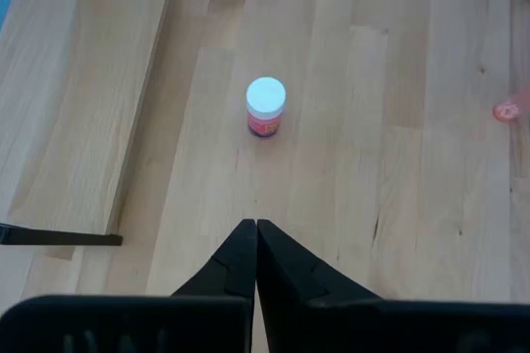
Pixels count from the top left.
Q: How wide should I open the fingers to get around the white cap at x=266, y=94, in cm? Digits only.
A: 3.8
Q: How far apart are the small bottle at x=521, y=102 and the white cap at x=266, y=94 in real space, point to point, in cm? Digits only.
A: 28.1
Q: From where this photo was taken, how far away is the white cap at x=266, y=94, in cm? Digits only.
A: 31.6
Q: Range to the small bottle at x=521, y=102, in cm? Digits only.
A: 34.0
